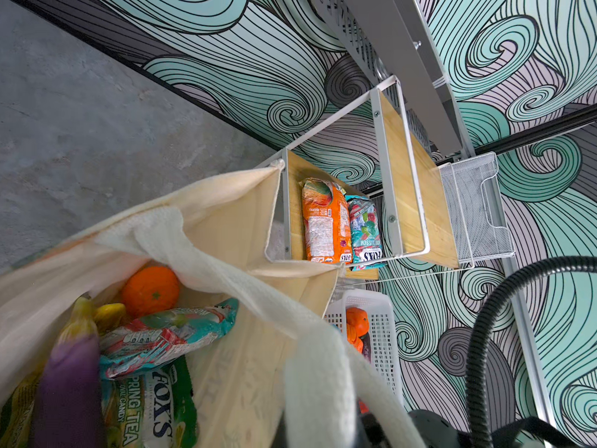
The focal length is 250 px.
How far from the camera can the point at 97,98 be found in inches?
15.70

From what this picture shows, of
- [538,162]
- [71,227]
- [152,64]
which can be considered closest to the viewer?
[71,227]

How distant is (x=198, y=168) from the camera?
49.1cm

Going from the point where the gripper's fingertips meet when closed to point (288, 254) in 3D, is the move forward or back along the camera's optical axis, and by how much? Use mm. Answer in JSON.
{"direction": "forward", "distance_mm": 293}

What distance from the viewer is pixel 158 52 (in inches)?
17.87

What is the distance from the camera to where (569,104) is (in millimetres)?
573

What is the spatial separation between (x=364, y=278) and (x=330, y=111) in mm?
371

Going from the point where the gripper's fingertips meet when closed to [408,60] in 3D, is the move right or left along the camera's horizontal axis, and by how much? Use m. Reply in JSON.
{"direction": "right", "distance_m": 0.121}

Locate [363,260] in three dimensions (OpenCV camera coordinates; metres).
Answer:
(0.135, 0.070, 0.504)

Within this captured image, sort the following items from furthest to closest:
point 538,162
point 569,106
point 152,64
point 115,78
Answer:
1. point 538,162
2. point 569,106
3. point 152,64
4. point 115,78

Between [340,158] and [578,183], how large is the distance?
61.0cm

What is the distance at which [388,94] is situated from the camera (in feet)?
1.039

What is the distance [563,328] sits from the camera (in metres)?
0.556

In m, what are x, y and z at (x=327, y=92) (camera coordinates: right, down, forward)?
(0.064, -0.265, 0.546)

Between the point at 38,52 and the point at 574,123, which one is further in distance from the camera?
the point at 574,123

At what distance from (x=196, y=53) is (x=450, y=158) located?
0.724 meters

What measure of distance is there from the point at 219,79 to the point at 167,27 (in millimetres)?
106

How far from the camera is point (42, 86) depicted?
0.356 m

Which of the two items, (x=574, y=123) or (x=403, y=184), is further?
(x=574, y=123)

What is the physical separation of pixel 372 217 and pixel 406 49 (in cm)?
32.2

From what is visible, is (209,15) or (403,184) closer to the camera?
(403,184)

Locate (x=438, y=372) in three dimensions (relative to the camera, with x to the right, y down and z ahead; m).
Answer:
(0.424, 0.421, 0.721)

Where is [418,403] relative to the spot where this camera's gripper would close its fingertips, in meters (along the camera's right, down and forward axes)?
(0.370, 0.467, 0.650)

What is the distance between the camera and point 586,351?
1.720ft

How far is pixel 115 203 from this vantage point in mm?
382

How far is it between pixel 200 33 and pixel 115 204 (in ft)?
0.949

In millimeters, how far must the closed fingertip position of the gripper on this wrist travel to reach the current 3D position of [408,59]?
322
